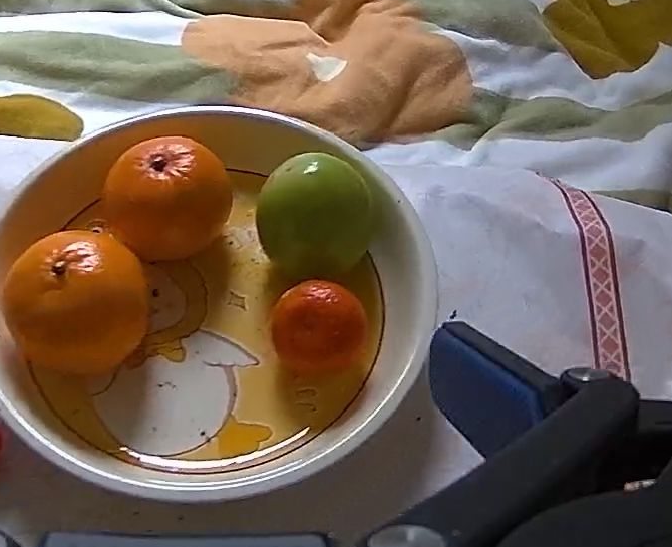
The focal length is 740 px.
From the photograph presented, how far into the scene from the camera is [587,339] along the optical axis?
345mm

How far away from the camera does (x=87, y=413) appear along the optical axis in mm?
299

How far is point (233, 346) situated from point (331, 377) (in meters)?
0.045

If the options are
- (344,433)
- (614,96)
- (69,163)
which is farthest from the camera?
(614,96)

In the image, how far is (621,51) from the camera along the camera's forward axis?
2.432ft

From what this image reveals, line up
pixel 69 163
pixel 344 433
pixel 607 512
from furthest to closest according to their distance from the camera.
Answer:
pixel 69 163, pixel 344 433, pixel 607 512

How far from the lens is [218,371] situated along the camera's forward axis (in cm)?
31.8

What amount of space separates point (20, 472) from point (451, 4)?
2.071 ft

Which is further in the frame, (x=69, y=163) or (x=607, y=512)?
(x=69, y=163)

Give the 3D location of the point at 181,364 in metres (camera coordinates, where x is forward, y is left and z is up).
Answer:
(0.317, 0.065, -0.040)

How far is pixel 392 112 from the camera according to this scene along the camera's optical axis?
2.241 feet

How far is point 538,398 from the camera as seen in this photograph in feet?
0.345

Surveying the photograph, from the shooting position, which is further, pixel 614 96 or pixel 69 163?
pixel 614 96

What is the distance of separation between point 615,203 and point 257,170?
0.663 ft

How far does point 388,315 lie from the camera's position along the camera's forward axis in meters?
0.332

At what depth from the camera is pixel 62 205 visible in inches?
13.67

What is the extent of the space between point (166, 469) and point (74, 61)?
1.709 feet

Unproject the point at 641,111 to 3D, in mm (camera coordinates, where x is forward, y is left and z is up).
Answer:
(665, -298, 141)

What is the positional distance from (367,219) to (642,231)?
0.159 metres

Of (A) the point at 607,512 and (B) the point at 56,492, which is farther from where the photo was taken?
(B) the point at 56,492

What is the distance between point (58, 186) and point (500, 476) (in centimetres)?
31.3

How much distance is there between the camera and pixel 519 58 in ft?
2.360

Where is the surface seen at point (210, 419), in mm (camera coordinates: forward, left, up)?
(304, 50, -61)
